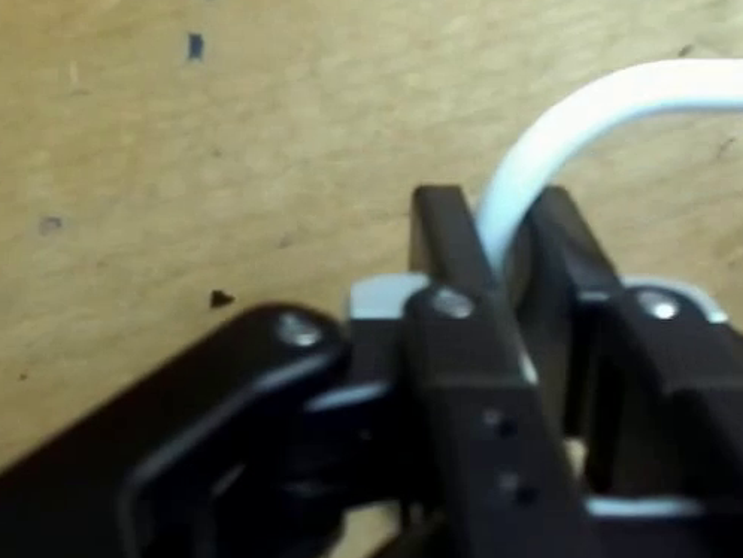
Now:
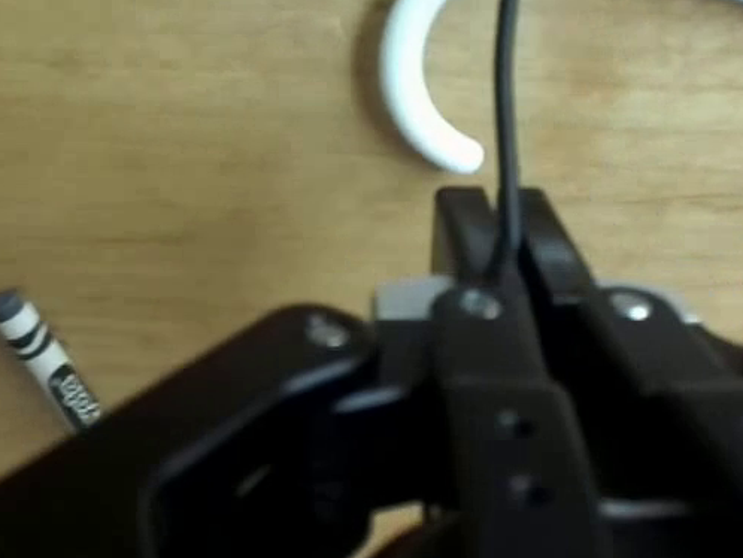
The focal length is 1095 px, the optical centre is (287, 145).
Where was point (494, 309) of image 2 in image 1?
on the gripper
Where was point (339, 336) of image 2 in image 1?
on the gripper
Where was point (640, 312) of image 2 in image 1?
on the gripper
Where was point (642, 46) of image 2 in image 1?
out of view
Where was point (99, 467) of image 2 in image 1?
on the gripper
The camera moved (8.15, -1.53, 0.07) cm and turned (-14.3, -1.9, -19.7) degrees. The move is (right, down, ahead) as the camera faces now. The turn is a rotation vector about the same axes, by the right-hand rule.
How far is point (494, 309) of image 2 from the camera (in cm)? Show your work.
In image 1: it moves with the camera, so can't triangulate
Estimated depth: about 12.7 cm
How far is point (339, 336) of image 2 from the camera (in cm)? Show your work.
In image 1: it moves with the camera, so can't triangulate
Estimated depth: about 12.0 cm
